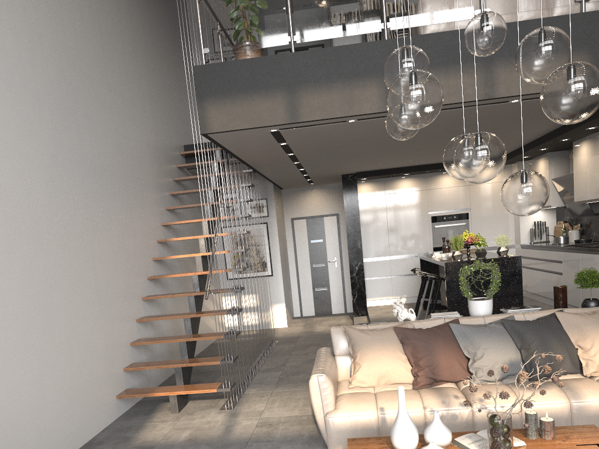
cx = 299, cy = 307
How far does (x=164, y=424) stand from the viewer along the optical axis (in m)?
4.82

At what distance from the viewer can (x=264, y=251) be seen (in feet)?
31.0

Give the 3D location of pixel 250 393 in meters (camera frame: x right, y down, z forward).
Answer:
(-0.53, 0.93, 5.57)

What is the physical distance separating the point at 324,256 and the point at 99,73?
595cm

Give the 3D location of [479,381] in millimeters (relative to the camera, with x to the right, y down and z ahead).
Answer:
(1366, 558, 3877)

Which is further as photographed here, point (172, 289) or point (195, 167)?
point (195, 167)

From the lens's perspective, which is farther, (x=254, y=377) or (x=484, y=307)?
(x=254, y=377)

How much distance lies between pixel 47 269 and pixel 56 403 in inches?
42.8

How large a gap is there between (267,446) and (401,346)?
1336 millimetres

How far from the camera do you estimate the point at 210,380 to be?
6282mm

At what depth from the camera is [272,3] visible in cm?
458

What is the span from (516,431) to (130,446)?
307 cm

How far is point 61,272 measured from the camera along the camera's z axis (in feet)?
14.3

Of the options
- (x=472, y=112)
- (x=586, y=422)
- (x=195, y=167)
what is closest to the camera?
(x=586, y=422)

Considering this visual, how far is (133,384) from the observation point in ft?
18.3

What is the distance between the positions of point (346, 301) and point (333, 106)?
6326mm

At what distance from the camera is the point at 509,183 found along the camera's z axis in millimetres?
2668

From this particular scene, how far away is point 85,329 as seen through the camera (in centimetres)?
468

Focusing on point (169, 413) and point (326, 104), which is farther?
point (169, 413)

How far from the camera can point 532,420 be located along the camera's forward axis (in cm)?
287

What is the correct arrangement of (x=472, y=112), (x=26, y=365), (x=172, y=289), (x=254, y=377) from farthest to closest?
(x=172, y=289), (x=254, y=377), (x=472, y=112), (x=26, y=365)

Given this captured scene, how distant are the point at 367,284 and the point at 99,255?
5.49m

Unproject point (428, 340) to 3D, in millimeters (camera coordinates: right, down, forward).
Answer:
(1015, 258, 4030)
